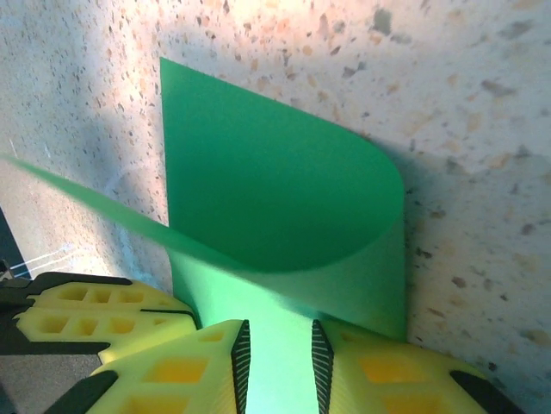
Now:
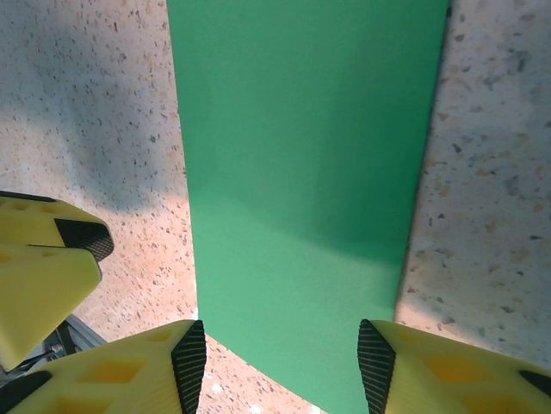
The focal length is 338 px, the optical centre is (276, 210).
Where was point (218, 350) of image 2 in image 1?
out of view
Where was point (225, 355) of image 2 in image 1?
out of view
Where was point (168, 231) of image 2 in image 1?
hidden
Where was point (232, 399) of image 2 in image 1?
out of view
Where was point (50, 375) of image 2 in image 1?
on the gripper
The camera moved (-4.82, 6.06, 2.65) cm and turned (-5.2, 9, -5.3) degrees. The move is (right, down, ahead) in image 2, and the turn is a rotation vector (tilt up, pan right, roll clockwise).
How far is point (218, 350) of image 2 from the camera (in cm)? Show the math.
In image 1: out of view, so can't triangulate
Estimated depth ≈ 18.2 cm
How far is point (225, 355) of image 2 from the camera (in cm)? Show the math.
In image 1: out of view, so can't triangulate
Estimated depth ≈ 17.9 cm
